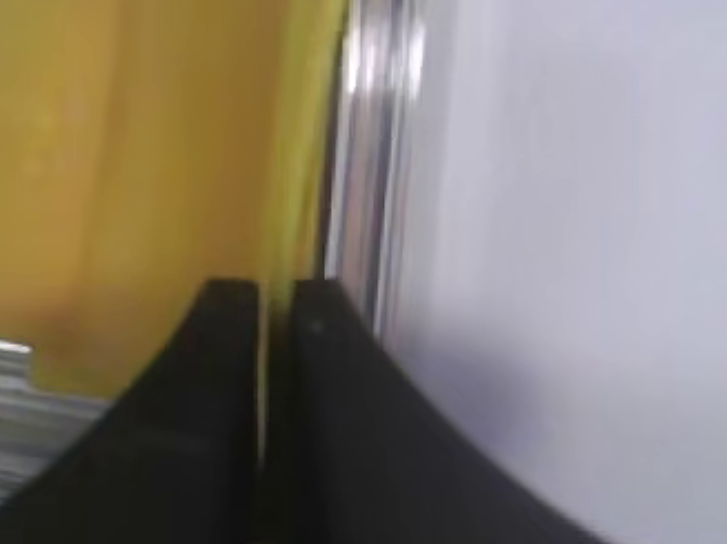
1. which of the point at (187, 498) and the point at (143, 89) does the camera see from farther away
the point at (143, 89)
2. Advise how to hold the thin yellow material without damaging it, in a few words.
Grip it gently by the edge
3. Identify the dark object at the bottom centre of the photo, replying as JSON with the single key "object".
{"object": "black gripper jaws"}
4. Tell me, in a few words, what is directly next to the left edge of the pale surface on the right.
A shiny, silvery vertical strip
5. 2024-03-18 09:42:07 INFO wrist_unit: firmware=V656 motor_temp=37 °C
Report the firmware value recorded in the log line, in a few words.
V656
